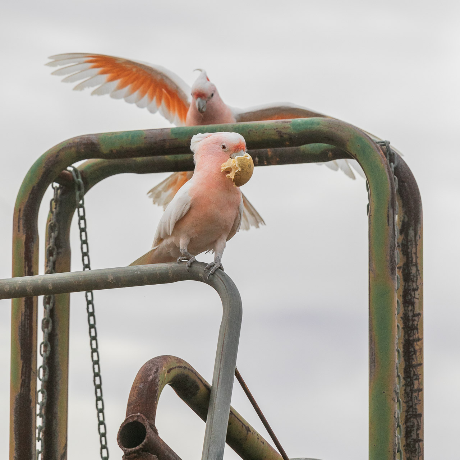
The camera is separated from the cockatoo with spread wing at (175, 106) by 191 cm.
